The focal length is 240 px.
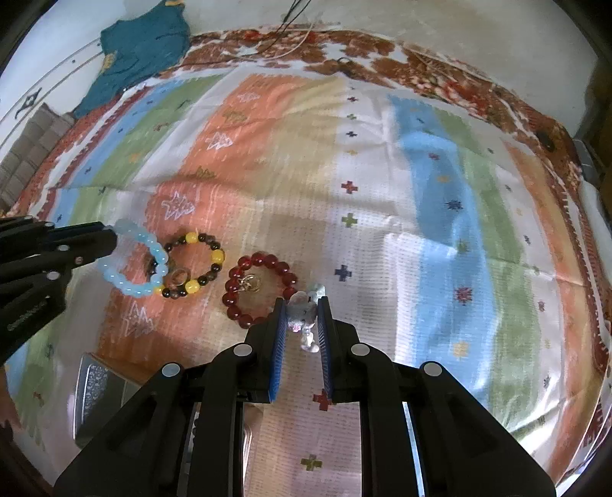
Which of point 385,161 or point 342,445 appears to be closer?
point 342,445

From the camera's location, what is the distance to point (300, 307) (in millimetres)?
117

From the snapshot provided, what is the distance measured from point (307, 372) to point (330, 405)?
0.111 ft

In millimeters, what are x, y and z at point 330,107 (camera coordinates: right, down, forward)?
(43, -243, 347)

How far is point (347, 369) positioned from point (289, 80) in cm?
51.9

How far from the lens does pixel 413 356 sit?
0.18 m

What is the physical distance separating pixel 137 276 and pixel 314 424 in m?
0.22

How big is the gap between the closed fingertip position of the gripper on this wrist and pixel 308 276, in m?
0.08

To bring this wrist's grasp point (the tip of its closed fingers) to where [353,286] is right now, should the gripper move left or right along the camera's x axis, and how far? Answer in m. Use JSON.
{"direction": "right", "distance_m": 0.042}

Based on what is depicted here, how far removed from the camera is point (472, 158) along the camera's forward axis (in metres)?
0.33

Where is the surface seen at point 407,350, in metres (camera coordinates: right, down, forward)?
(0.090, 0.089, 0.182)

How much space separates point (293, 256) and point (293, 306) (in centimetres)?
10.6

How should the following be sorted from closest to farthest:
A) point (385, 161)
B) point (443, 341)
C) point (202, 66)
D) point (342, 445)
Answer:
point (342, 445) < point (443, 341) < point (385, 161) < point (202, 66)

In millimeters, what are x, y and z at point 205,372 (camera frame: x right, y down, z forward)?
(-35, 43, 69)

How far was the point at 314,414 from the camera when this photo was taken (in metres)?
0.15

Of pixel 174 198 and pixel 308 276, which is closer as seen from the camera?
pixel 308 276

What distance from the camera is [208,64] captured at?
1.538 ft

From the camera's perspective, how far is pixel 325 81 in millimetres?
398

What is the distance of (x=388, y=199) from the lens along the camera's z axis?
258mm

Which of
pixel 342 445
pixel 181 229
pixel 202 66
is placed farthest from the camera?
pixel 202 66

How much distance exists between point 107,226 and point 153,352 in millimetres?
123

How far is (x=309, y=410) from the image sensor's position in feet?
0.51

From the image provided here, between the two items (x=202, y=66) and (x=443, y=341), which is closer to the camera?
(x=443, y=341)

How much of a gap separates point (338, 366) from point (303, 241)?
16.3cm

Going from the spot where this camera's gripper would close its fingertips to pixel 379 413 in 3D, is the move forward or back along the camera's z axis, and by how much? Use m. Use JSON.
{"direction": "back", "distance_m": 0.080}

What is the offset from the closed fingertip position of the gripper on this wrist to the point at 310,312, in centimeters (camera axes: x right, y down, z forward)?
(0.1, -0.5, -1.4)

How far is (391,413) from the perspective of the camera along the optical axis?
4.8 centimetres
